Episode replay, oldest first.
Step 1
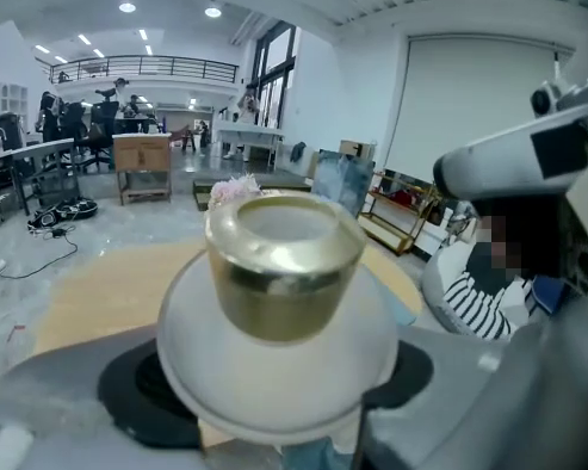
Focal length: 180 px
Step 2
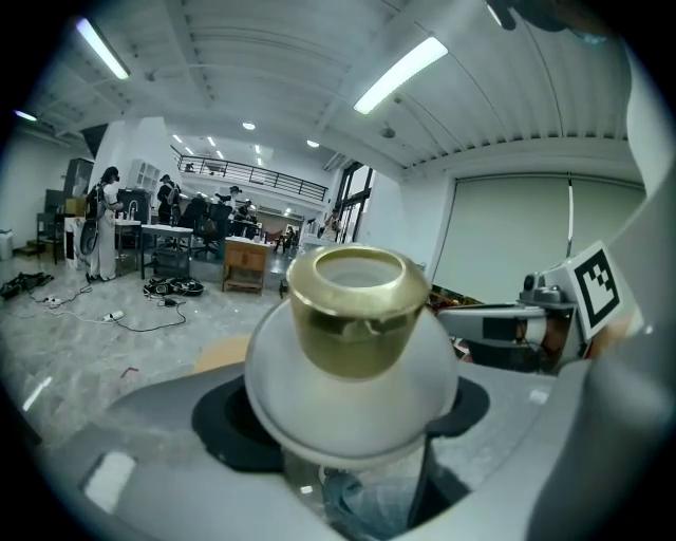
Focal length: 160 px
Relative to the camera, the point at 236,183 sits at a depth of 5.24 m.
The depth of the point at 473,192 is 1.74 m.
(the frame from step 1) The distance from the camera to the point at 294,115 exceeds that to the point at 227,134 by 0.49 m.
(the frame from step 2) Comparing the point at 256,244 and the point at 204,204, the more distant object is the point at 204,204.
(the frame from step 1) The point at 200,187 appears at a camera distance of 1.83 m.
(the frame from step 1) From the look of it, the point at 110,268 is 0.30 m from the camera.
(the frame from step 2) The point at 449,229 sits 2.08 m from the camera.
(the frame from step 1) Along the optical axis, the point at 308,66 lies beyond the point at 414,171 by 0.61 m.
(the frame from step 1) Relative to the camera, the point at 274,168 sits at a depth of 3.15 m.
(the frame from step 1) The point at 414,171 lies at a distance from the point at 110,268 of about 2.47 m.
